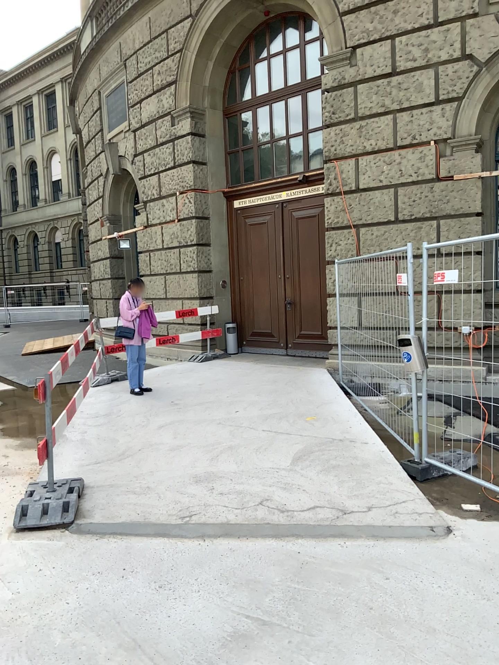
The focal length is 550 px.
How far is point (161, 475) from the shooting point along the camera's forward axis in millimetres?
4609

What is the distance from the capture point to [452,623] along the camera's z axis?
2.58 m

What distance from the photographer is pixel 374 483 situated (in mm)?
4355

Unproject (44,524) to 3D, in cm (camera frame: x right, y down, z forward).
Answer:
(-139, 131, 372)

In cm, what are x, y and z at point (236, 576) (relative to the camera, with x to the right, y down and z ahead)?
(-8, 135, 304)

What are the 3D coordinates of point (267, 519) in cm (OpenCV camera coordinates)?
(12, 129, 377)

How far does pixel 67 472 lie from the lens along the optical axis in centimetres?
470

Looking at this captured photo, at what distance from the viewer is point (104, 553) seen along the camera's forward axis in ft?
11.1

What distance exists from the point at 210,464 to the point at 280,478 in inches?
26.7

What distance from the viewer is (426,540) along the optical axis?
3455mm

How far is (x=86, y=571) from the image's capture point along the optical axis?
3.15 m

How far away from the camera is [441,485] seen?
175 inches

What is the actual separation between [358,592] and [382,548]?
0.55 m

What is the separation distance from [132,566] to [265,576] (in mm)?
780

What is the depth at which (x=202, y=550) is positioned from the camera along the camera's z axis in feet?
11.1
